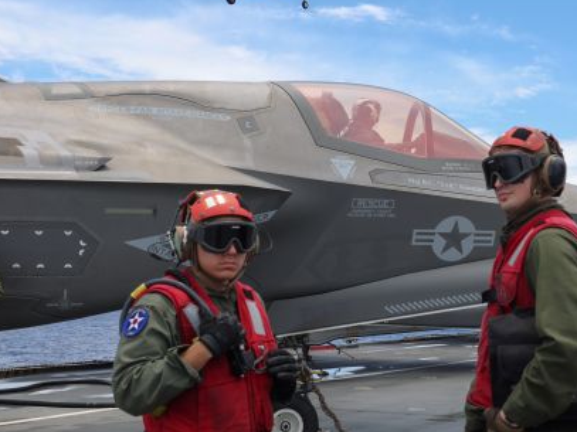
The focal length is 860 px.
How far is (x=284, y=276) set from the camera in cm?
747

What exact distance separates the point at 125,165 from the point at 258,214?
45.3 inches

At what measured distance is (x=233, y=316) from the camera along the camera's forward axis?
9.78 ft

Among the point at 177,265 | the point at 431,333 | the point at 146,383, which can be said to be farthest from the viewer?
the point at 431,333

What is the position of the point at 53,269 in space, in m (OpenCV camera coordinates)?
(-1.82, 0.41, 6.76)

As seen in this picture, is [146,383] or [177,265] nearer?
[146,383]

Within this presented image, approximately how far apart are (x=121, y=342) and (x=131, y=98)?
5.04m

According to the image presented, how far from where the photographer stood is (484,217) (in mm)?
7753

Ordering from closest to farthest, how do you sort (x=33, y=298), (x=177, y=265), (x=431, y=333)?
(x=177, y=265)
(x=33, y=298)
(x=431, y=333)

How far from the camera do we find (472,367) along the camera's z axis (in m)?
19.0

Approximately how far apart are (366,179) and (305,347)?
89.1 inches

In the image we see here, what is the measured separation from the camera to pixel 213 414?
2961 mm

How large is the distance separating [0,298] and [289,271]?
2.38 meters

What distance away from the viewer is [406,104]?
27.1 ft

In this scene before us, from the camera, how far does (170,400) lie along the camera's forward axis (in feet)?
9.35

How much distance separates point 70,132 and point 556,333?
5182mm

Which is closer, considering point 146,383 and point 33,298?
point 146,383

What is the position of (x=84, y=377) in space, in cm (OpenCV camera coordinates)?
(-406, 321, 1744)

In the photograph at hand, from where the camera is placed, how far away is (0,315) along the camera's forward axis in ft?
22.7

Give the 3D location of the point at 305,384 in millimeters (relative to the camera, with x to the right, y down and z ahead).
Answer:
(153, 1483, 7631)

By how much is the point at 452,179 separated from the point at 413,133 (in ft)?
1.90

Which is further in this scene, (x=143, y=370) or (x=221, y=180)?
(x=221, y=180)

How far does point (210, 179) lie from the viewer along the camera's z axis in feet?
22.7
